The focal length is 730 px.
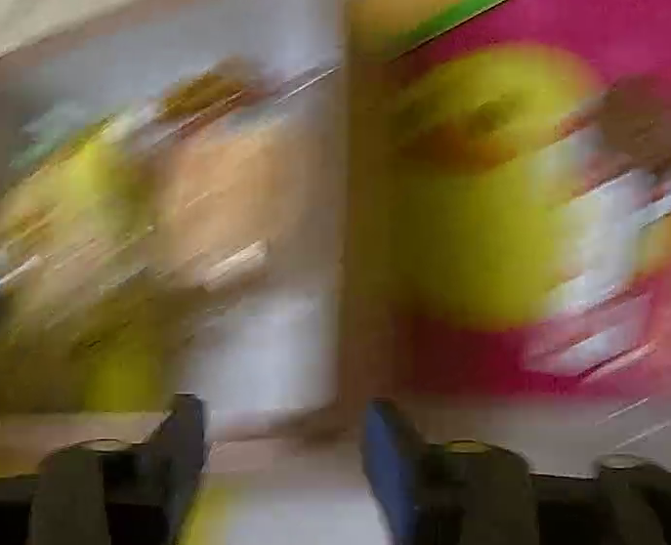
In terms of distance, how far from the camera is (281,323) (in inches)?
10.18

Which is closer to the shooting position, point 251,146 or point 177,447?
point 177,447

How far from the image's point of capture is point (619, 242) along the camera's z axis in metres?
0.240

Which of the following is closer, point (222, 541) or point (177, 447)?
point (177, 447)

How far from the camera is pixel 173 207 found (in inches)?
10.49

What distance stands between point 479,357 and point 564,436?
4.0 centimetres

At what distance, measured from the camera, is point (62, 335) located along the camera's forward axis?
26.5 cm

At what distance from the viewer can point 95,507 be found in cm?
7.7

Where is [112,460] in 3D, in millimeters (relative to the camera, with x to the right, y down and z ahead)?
(-30, 26, 93)

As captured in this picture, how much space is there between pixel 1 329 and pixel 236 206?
11.6cm

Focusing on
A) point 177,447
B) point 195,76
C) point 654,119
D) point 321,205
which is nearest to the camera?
point 177,447

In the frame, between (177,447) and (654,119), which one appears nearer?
(177,447)

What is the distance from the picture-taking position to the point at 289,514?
23.9 centimetres

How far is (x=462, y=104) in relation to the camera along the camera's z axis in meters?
0.289

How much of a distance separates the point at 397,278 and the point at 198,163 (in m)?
0.086

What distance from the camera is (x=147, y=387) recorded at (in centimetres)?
26.4

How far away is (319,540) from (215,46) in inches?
8.24

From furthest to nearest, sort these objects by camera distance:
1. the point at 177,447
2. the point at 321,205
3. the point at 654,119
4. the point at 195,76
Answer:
the point at 195,76 → the point at 654,119 → the point at 321,205 → the point at 177,447

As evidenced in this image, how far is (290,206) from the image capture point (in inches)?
10.04

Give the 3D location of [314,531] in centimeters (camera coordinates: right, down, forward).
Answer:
(-0.6, 8.7, 23.4)

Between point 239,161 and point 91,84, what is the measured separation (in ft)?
0.402

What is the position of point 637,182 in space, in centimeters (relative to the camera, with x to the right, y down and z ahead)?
(11.0, -3.2, 24.7)

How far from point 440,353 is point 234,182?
0.312 feet
